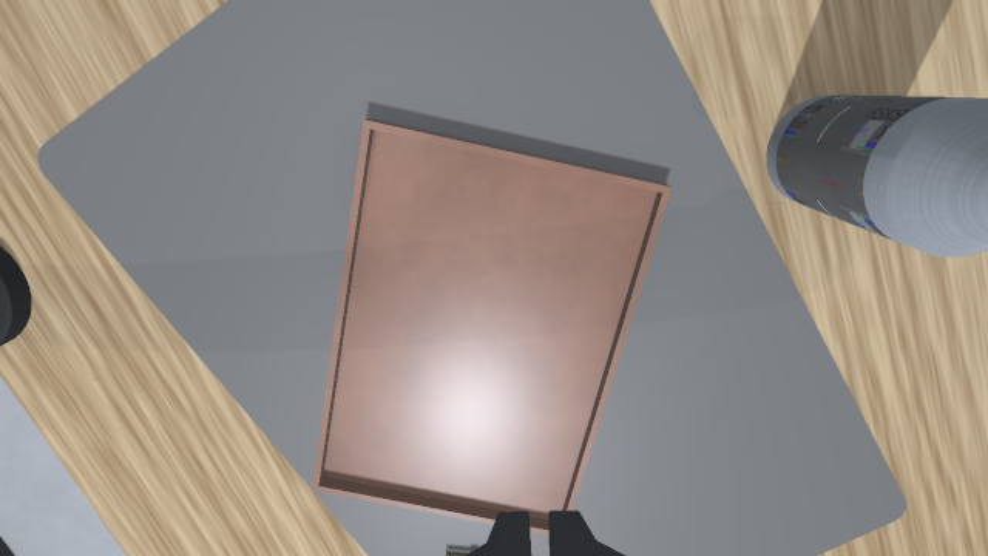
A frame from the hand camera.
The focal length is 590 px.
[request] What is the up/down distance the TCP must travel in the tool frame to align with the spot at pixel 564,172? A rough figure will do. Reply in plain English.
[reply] Approximately 4 centimeters up.
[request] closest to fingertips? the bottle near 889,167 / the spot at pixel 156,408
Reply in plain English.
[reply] It would be the bottle near 889,167.
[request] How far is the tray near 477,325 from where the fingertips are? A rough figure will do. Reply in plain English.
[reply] Around 31 centimeters to the tray near 477,325.
